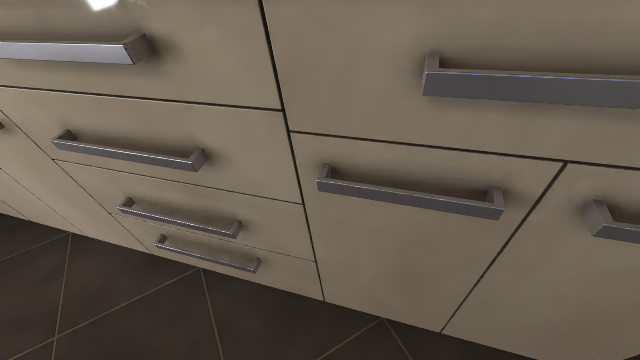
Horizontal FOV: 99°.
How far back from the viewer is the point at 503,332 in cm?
58.5

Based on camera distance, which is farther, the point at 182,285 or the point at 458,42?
the point at 182,285

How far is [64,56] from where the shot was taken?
1.065ft

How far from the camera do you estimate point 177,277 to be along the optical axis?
97.1 centimetres

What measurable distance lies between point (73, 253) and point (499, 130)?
1.437m

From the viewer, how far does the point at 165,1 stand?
276mm

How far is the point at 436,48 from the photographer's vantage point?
23.6 cm

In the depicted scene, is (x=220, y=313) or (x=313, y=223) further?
(x=220, y=313)

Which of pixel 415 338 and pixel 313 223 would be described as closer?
pixel 313 223

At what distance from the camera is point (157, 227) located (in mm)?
734

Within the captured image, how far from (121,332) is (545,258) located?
110.4 centimetres

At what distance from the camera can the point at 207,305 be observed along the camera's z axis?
0.893 metres

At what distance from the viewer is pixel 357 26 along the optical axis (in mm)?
241

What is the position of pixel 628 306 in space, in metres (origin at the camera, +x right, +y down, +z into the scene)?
(0.452, 0.185, 0.406)

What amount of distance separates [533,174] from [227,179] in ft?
1.391

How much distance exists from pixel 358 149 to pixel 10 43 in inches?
17.36

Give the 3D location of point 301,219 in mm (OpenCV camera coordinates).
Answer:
(-33, 71, 496)

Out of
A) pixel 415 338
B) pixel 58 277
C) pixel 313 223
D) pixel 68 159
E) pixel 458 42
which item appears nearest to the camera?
pixel 458 42

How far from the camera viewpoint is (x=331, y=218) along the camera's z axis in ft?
1.529

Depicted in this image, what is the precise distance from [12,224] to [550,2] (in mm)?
1858

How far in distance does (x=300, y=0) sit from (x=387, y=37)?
0.268 ft

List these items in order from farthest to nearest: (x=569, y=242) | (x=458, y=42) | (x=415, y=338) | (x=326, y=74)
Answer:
(x=415, y=338) → (x=569, y=242) → (x=326, y=74) → (x=458, y=42)

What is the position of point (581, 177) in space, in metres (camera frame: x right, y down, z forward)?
(0.266, -0.003, 0.282)
